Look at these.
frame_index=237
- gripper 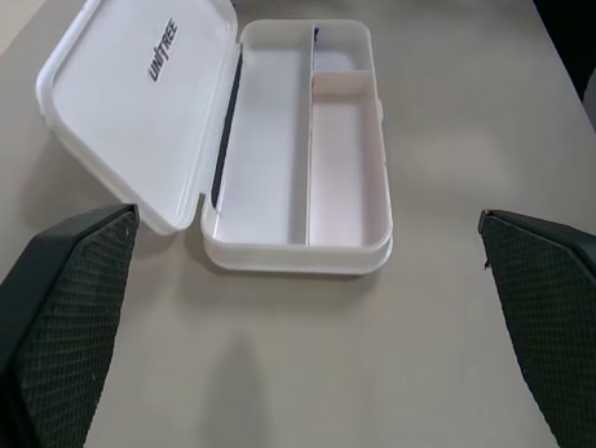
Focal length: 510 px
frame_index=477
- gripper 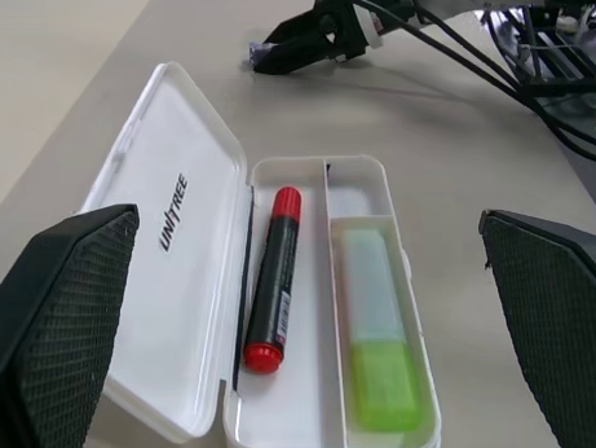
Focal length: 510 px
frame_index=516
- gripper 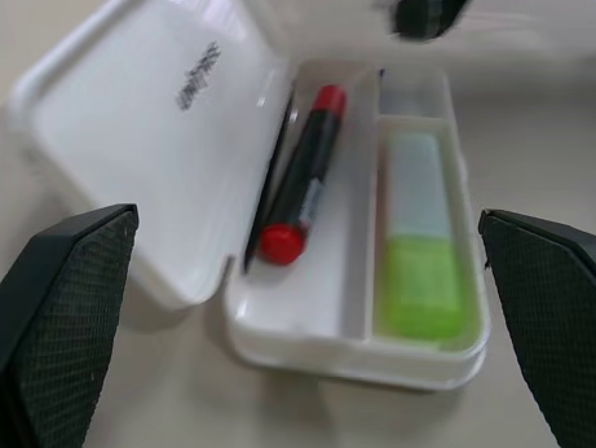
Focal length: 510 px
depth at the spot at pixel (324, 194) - 9.2 in.
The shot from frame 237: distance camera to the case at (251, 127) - 11.4 in.
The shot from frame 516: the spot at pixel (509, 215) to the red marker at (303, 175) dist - 5.1 in.
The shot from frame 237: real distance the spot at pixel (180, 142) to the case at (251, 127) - 2.3 in.
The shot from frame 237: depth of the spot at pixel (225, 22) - 12.8 in.
